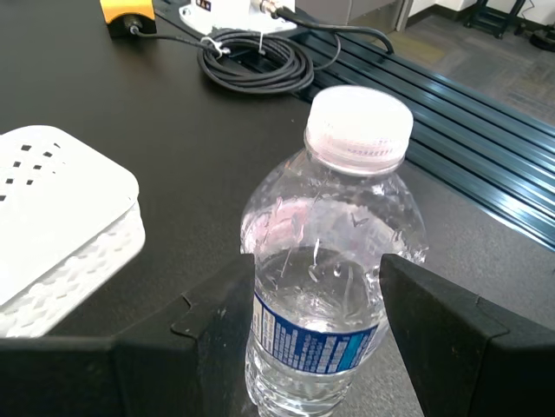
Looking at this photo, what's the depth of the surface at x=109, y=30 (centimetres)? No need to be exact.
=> 51 cm
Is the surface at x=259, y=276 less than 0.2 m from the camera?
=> yes
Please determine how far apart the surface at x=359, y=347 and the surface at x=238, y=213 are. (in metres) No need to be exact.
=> 0.21 m
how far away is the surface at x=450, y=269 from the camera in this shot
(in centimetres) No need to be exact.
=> 30 cm
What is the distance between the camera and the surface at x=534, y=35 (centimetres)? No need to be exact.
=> 297 cm
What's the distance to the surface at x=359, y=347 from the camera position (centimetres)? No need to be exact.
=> 13 cm
